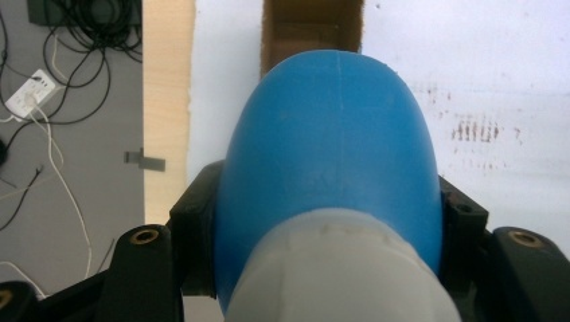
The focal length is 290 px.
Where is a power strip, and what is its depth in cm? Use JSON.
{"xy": [31, 91], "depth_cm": 115.8}
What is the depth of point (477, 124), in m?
0.454
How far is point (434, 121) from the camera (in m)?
0.456
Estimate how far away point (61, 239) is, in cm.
124.8
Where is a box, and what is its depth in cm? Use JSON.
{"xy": [311, 26], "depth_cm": 43.5}
